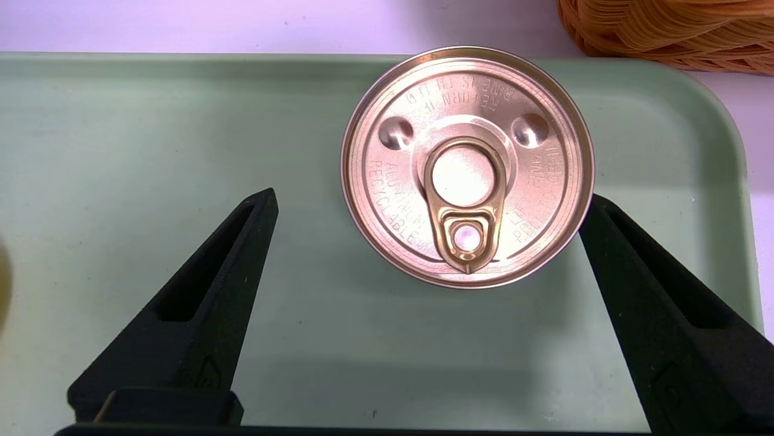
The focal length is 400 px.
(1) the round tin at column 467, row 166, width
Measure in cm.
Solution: Approximately 6.8 centimetres
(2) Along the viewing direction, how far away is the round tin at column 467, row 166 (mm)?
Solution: Approximately 105 millimetres
